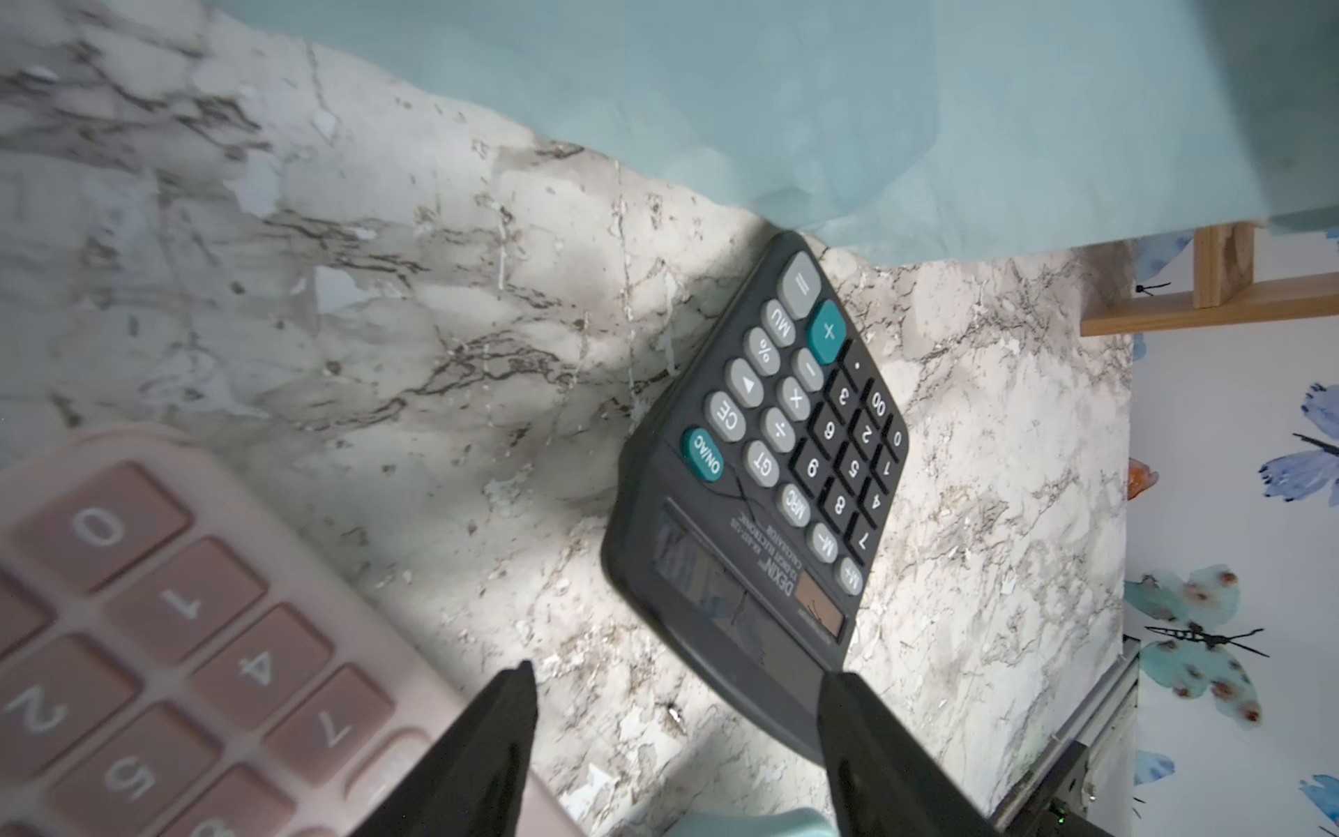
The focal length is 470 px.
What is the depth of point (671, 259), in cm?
15.7
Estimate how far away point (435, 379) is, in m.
0.119
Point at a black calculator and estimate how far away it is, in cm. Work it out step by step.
Location: (764, 455)
Opposite edges: (702, 676), (817, 263)
Size in the image = sqrt((817 - 702)**2 + (676 - 263)**2) = 429 px
Real size ~ 13.0 cm
Depth = focal length * real size / size in the image = 470 * 13.0 / 429 = 14.2 cm
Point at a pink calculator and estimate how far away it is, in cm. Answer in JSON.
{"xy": [216, 702], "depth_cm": 8.7}
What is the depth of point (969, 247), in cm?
15.8
